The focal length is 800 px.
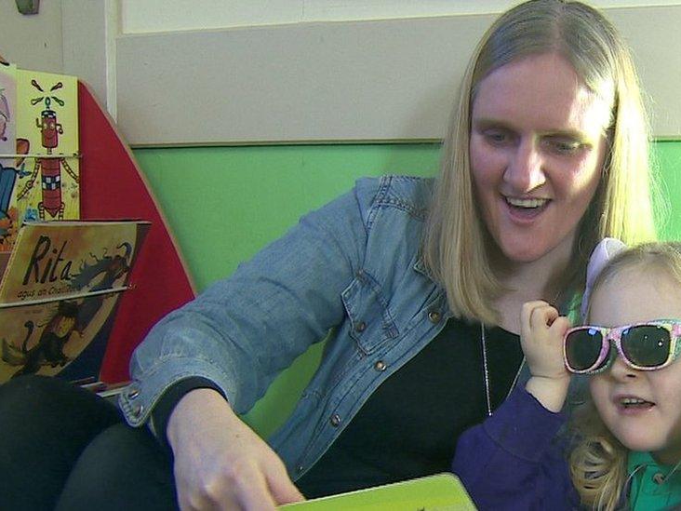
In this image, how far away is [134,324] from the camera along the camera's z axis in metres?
1.32

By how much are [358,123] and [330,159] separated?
7 cm

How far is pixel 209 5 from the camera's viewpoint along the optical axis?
1.28 metres

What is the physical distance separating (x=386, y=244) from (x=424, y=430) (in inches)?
9.1

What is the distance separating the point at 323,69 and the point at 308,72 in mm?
25

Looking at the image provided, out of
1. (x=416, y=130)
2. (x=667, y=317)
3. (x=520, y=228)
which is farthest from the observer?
(x=416, y=130)

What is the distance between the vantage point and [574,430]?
0.85 meters

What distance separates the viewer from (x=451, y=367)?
954mm

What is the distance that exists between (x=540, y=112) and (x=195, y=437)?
0.48 m

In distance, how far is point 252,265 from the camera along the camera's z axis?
957 mm

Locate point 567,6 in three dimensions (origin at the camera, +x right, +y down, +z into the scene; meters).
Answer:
(0.26, -0.28, 0.91)

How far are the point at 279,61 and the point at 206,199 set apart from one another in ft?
0.83

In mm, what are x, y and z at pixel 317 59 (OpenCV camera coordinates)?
(-33, -290, 1190)

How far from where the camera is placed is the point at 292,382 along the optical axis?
125cm

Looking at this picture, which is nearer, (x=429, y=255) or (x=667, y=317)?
(x=667, y=317)

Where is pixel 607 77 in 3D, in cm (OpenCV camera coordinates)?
(30, -20, 88)

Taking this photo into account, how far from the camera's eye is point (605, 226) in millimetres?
933

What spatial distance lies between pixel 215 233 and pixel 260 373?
0.41 meters

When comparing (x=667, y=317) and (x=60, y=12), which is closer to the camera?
(x=667, y=317)

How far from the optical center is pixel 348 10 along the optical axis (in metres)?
1.19

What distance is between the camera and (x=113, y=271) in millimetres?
1193

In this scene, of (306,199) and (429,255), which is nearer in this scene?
(429,255)

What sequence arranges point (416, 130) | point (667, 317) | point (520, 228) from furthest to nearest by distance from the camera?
point (416, 130) > point (520, 228) > point (667, 317)
